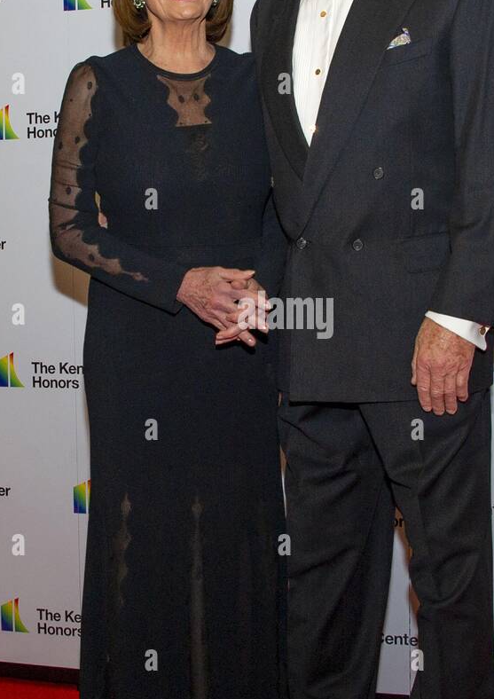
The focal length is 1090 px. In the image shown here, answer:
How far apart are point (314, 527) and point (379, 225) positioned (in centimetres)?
68

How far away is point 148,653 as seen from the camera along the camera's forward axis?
2356 mm

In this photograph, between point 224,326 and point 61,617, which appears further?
point 61,617

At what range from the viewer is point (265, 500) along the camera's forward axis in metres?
2.40

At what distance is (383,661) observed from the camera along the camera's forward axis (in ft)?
10.5

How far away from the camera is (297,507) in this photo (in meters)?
2.40

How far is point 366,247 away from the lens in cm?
218

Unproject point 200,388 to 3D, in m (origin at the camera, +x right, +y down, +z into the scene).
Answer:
(-0.10, 0.09, 2.35)

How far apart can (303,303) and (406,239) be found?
0.25m

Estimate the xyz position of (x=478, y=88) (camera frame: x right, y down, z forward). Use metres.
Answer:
(0.44, -0.50, 2.07)

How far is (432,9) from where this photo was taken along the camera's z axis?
2120 mm

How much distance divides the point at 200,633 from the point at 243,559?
0.18 m

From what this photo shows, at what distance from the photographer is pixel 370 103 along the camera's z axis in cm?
215

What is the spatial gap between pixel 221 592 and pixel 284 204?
0.85 m

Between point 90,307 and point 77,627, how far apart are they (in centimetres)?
142

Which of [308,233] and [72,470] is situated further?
[72,470]

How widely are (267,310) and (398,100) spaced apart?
0.50 metres

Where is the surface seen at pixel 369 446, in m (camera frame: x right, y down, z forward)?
(0.27, 0.21, 2.36)

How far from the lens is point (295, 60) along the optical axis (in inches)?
92.0

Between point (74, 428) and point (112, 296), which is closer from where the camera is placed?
point (112, 296)

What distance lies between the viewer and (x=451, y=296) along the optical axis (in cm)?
207
